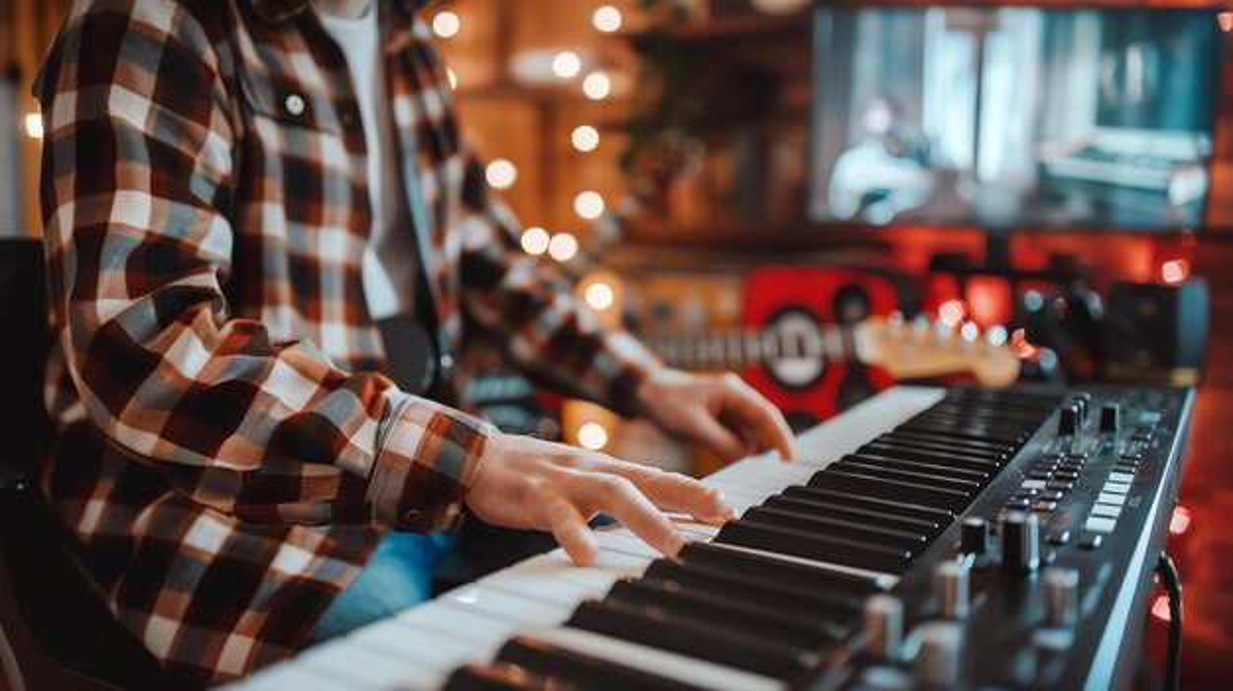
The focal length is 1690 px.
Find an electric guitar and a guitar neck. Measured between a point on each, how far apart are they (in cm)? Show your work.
Electric guitar: pixel (828, 345), depth ≈ 206.5 cm
Guitar neck: pixel (753, 347), depth ≈ 213.5 cm
Difference in the image plane ≈ 8.6 cm
Depth difference = 213.5 − 206.5 = 7.0 cm
Distance = √(difference in the image plane² + depth difference²) = √(8.6² + 7.0²) = 11.1 cm
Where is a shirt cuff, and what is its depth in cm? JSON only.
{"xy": [426, 465], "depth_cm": 90.5}
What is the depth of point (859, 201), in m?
2.259
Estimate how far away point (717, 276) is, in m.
2.570
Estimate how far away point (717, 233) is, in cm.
274.2
